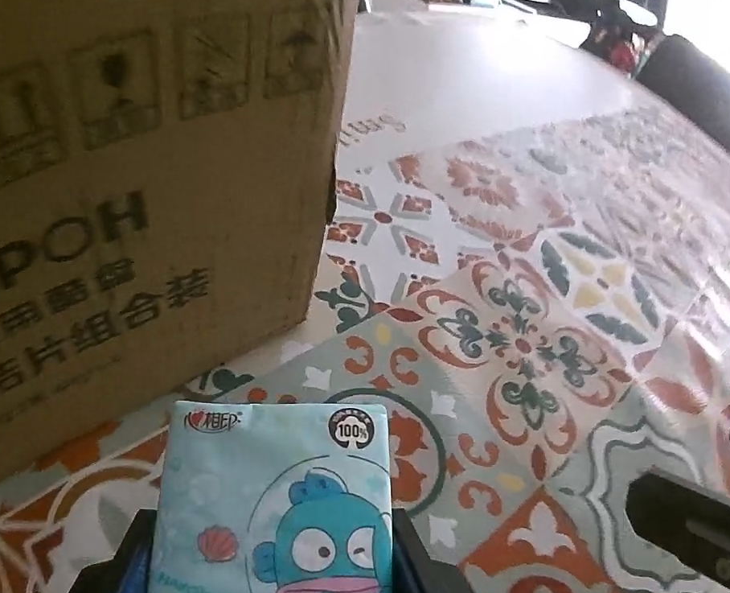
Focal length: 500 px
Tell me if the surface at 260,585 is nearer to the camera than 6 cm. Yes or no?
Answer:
No.
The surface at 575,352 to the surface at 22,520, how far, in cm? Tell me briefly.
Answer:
The surface at 575,352 and the surface at 22,520 sit about 24.9 cm from each other.
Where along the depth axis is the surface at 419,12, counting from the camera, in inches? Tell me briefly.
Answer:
The estimated depth of the surface at 419,12 from the camera is 24.8 in.
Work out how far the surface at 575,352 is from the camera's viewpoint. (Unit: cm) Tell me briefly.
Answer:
The range from the camera to the surface at 575,352 is 23.0 cm.
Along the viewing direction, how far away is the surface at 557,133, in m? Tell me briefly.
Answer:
The surface at 557,133 lies at roughly 0.413 m from the camera.
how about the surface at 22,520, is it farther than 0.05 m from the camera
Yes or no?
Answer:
Yes.
